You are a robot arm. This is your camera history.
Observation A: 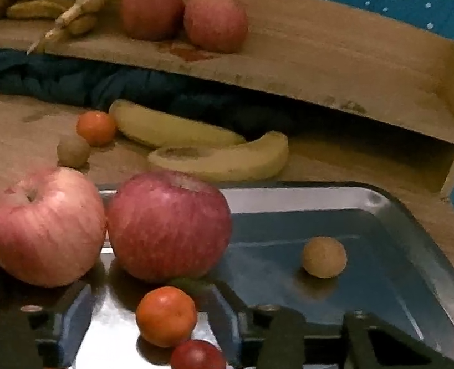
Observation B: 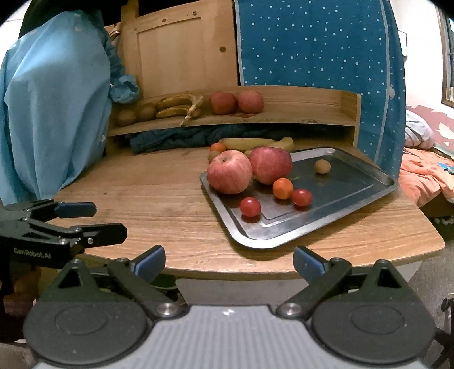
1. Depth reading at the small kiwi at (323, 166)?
approx. 33.0 centimetres
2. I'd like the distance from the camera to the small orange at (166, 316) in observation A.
approx. 18.2 centimetres
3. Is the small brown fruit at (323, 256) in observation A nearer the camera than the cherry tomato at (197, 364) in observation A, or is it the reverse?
the cherry tomato
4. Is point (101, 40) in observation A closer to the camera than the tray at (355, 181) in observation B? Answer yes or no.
no
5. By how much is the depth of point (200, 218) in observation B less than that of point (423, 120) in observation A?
8.6 centimetres
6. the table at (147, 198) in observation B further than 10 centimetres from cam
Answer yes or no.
yes
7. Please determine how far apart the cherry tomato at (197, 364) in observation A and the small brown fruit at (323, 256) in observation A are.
approx. 11.0 centimetres
